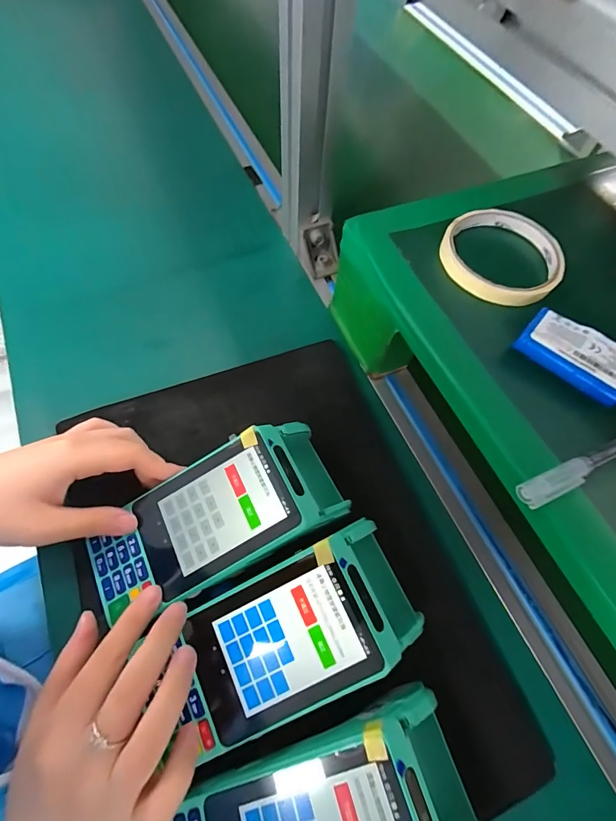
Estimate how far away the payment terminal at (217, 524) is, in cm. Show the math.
Opposite edges: (95, 583), (321, 461)
Real size ≈ 17.4 cm
Size in the image = sqrt((321 - 95)^2 + (583 - 461)^2) = 257 px
Focal length ≈ 380 px
Depth = focal length * real size / size in the image = 380 * 17.4 / 257 = 25.7 cm
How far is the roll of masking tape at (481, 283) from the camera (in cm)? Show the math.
Opposite edges: (438, 256), (564, 256)
Real size ≈ 9.4 cm
Size in the image = 564 - 438 = 126 px
Depth = focal length * real size / size in the image = 380 * 9.4 / 126 = 28.3 cm
